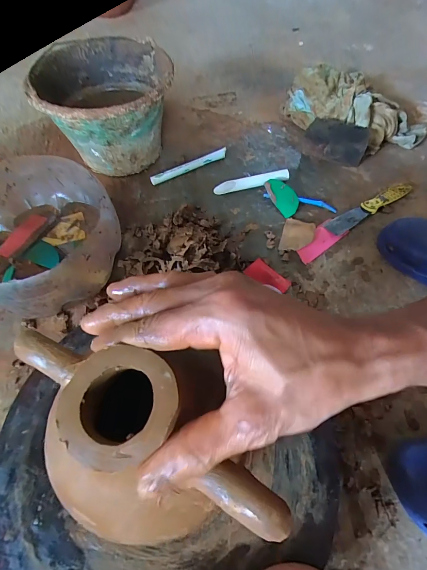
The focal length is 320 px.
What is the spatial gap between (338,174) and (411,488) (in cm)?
53.7

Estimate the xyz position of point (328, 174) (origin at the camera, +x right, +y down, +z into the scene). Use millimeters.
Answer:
(233, -225, 641)

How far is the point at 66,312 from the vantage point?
50.3cm

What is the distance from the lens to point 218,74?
2.688 feet

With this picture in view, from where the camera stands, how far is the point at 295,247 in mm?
545

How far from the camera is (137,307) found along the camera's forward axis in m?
0.198

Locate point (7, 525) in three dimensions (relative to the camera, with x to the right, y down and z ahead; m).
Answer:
(-0.192, 0.224, 0.295)

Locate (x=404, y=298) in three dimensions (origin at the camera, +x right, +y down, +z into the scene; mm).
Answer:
(303, 21, 500)

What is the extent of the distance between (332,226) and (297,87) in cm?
38.0

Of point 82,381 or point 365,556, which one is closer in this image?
point 82,381

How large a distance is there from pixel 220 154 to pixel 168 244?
0.253 m

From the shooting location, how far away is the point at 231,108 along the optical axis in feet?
2.551

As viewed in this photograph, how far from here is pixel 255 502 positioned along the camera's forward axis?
157mm

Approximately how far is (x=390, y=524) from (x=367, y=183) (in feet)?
1.814

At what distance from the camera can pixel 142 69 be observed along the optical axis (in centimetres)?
64.9

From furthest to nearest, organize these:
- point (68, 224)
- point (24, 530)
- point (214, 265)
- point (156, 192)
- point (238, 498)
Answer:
point (156, 192) → point (68, 224) → point (214, 265) → point (24, 530) → point (238, 498)

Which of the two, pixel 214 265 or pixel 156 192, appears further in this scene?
pixel 156 192

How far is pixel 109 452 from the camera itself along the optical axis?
0.152 m

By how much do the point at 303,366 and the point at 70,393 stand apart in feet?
0.397

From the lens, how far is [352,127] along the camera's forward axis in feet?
2.081

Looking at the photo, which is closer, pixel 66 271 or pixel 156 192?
pixel 66 271

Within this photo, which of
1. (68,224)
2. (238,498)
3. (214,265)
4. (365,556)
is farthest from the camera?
(68,224)

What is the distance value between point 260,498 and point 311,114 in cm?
76.3
